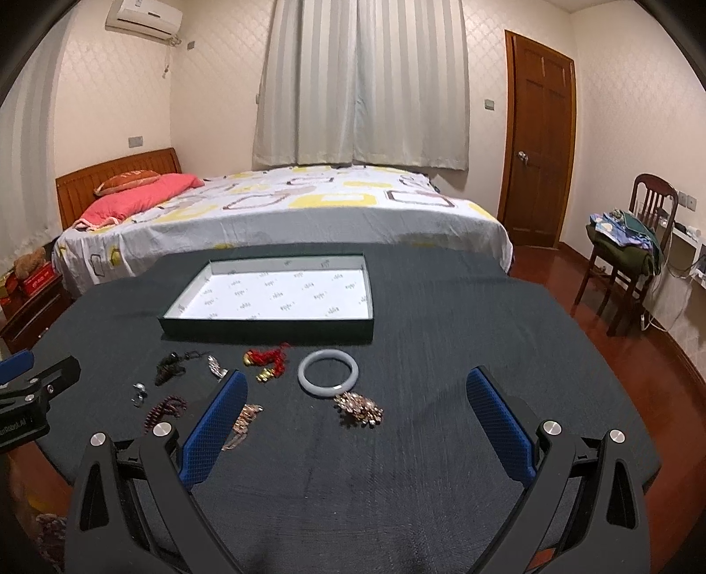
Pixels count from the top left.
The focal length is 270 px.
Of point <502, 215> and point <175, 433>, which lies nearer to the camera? Point <175, 433>
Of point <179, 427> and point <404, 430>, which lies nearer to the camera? Point <179, 427>
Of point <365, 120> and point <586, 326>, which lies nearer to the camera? Point <586, 326>
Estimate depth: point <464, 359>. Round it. About 0.32m
